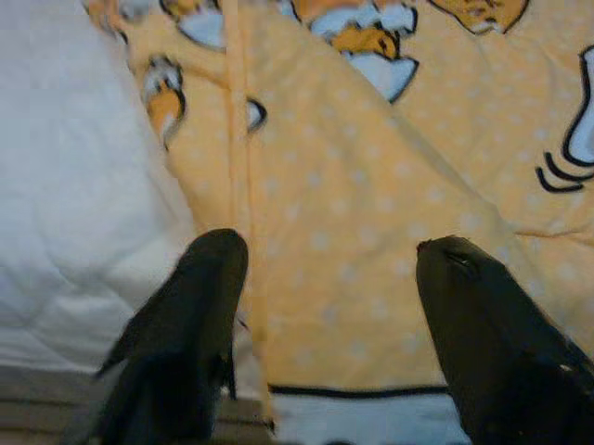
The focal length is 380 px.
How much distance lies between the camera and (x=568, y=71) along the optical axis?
0.34m

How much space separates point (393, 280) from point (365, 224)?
3.9 centimetres

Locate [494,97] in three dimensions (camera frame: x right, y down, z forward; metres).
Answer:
(0.172, -0.113, 0.336)

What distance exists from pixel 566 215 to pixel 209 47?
0.36 meters

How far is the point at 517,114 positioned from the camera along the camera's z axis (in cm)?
31.9

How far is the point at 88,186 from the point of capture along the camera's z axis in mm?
365

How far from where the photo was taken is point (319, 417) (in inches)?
8.62

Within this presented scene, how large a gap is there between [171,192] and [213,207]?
0.09 metres

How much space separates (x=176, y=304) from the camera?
68 mm

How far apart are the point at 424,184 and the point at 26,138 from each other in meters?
0.44

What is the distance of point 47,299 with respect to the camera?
13.43 inches

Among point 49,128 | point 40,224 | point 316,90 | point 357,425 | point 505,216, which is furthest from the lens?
point 49,128

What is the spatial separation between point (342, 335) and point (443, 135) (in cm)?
19.3

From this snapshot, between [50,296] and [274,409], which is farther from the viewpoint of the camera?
[50,296]

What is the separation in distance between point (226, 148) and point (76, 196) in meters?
0.18

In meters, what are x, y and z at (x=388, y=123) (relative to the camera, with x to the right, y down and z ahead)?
(0.065, -0.075, 0.281)

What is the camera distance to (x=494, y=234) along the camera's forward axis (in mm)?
234

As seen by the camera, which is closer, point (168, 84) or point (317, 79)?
point (317, 79)

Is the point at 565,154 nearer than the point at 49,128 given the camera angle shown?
Yes

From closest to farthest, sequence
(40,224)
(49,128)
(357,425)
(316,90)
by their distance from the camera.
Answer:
(357,425), (316,90), (40,224), (49,128)

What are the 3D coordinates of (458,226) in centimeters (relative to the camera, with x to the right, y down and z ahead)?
(9.8, 0.1, 23.5)

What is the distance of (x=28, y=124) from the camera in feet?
1.48

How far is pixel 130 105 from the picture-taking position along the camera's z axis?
1.435 ft
